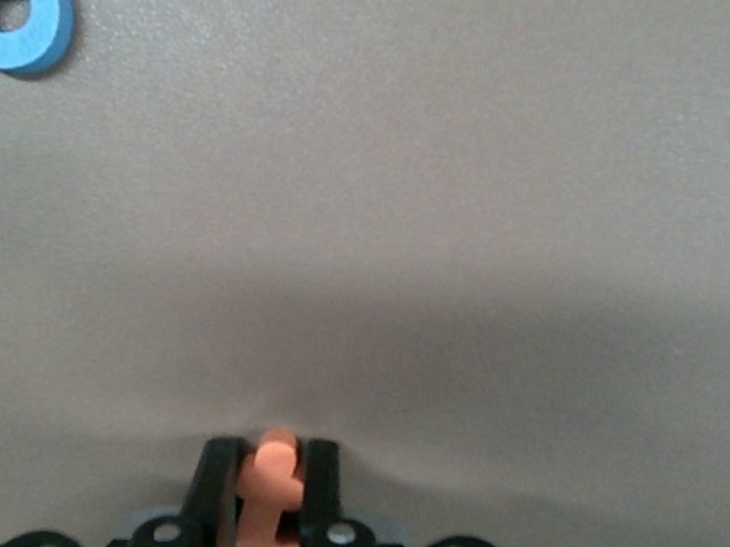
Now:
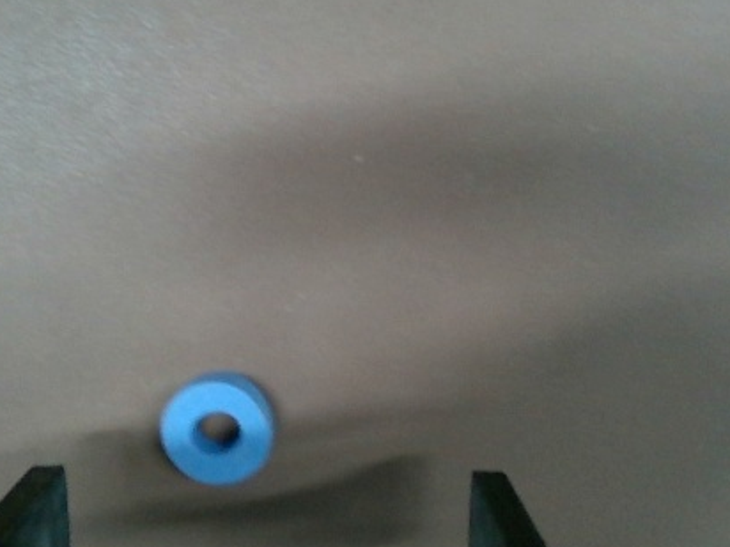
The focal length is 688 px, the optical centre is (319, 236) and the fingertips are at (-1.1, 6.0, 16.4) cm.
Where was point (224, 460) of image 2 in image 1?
out of view
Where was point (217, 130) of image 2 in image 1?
out of view
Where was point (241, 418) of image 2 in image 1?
[35, 1]
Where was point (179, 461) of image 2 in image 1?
out of view
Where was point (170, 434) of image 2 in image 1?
out of view
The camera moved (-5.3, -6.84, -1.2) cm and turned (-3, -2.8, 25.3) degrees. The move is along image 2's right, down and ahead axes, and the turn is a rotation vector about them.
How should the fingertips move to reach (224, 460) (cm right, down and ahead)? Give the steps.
Match in image 1: out of view, so can't triangulate
Depth by eye: about 15.8 cm
Right of the camera = (x - centre x) * depth / focal length = (224 - 319) * 15.8 / 688 = -2.2 cm
Down from the camera = (y - centre y) * depth / focal length = (460 - 236) * 15.8 / 688 = 5.1 cm
From the fingertips = (right, down, depth) - fingertips = (-2.2, 5.1, 15.8) - (-1.1, 6.0, 16.4) = (-1.1, -0.9, -0.6) cm
Between the fingers? yes
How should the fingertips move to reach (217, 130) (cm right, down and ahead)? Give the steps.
Match in image 1: out of view, so can't triangulate
Depth by eye: about 15.3 cm
Right of the camera = (x - centre x) * depth / focal length = (217 - 319) * 15.3 / 688 = -2.3 cm
Down from the camera = (y - centre y) * depth / focal length = (130 - 236) * 15.3 / 688 = -2.4 cm
From the fingertips = (right, down, depth) - fingertips = (-2.3, -2.4, 15.3) - (-1.1, 6.0, 16.4) = (-1.2, -8.4, -1.1) cm
Between the fingers? no
